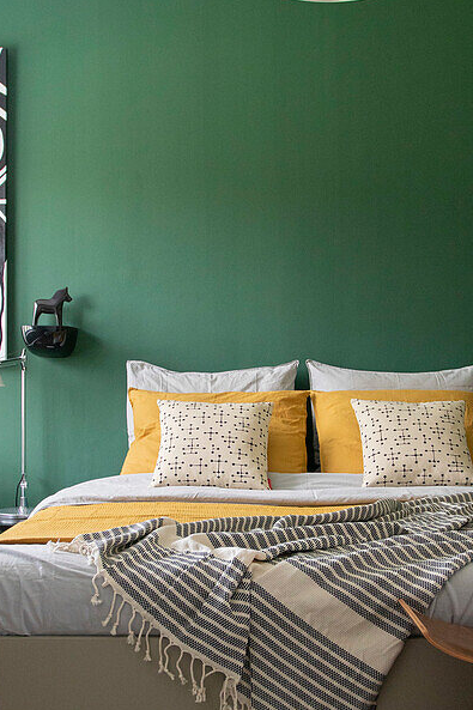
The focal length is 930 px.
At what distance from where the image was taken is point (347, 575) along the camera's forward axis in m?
2.15

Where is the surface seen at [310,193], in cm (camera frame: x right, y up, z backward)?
(34, 74, -438)

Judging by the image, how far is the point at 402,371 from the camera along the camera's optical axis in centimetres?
431

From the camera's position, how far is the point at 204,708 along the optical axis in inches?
82.2

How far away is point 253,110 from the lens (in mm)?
4410

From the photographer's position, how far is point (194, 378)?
4.09 metres

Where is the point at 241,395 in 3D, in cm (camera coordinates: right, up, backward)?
(2, -17, -392)

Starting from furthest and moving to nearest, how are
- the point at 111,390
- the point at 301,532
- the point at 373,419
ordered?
the point at 111,390, the point at 373,419, the point at 301,532

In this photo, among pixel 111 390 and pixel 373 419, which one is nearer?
pixel 373 419

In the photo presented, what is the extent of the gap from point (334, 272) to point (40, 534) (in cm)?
228

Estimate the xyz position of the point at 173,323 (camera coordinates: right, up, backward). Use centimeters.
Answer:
(-29, 14, -433)

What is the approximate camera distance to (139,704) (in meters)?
2.09

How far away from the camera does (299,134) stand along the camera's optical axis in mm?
4402

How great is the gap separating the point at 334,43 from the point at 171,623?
3.17 m

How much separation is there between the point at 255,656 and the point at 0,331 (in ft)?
8.59

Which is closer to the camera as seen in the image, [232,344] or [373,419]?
[373,419]

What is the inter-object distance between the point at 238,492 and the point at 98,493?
485mm

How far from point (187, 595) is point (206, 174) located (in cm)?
267

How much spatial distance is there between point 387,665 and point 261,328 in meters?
2.43

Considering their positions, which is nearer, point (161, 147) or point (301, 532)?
point (301, 532)

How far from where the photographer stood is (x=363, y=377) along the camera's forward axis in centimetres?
409

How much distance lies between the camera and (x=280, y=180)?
4.39 metres

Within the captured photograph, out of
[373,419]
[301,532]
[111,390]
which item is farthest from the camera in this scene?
[111,390]
